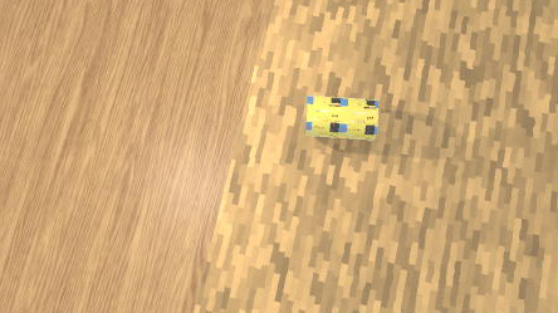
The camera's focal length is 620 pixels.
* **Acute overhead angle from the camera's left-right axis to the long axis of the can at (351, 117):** 4 degrees
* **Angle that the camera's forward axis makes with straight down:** 10 degrees
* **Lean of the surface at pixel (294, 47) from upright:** 90 degrees
